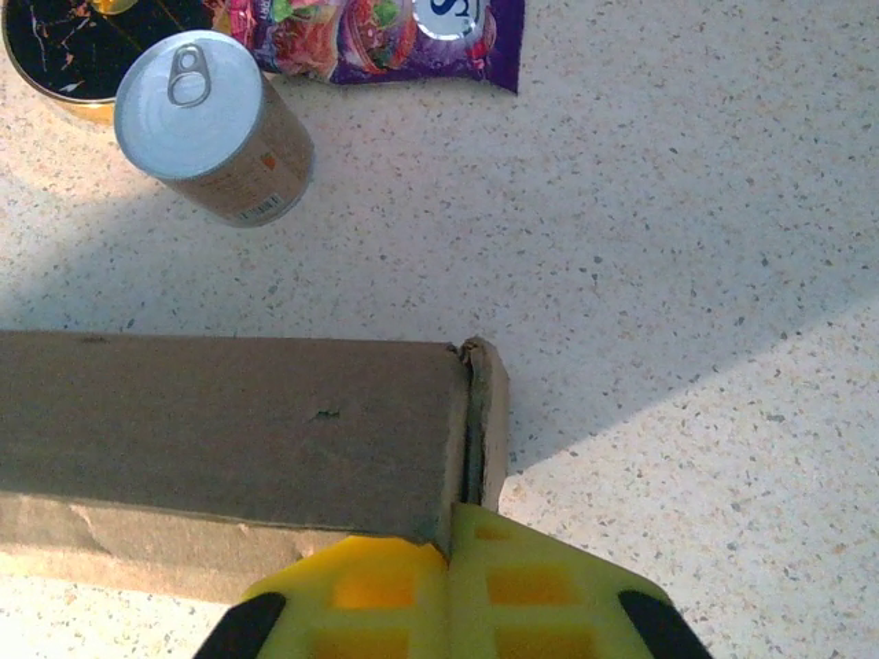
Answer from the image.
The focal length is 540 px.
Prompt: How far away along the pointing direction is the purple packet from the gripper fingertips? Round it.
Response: 25cm.

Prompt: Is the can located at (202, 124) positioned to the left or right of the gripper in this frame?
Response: Left.

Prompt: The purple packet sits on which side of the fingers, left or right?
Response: Left.

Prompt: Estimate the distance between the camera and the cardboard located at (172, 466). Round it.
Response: 10cm.

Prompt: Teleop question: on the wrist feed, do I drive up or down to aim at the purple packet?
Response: Up.

